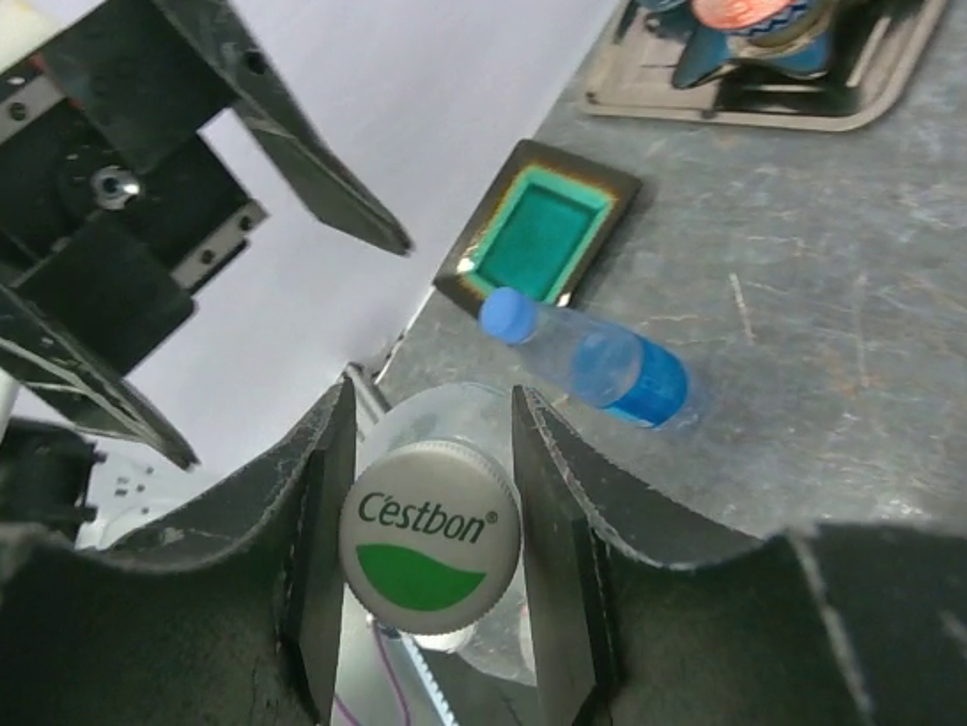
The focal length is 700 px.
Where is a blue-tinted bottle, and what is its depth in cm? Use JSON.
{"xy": [601, 362], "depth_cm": 46.7}
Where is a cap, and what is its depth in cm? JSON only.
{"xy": [433, 514], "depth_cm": 11.7}
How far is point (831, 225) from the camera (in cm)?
52.9
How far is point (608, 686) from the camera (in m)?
0.067
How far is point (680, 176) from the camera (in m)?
0.654
